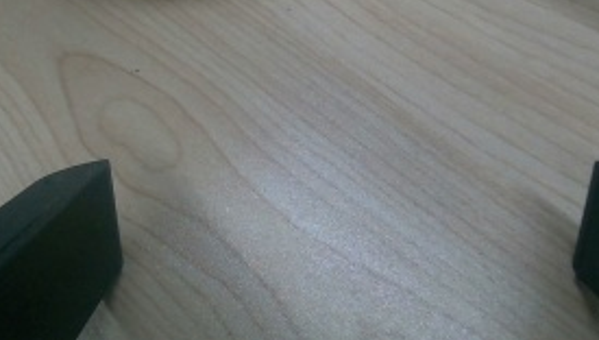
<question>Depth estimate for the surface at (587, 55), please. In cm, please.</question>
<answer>It's about 10.5 cm away.</answer>
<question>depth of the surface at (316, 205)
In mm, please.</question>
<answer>Looks like 92 mm.</answer>
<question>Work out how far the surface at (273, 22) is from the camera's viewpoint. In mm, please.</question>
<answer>About 111 mm.</answer>
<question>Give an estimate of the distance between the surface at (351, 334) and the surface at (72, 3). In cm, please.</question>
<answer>It comes to 10.1 cm.</answer>
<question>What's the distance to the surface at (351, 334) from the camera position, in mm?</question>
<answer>Its depth is about 82 mm.</answer>
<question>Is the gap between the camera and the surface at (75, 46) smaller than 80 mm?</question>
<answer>nope</answer>
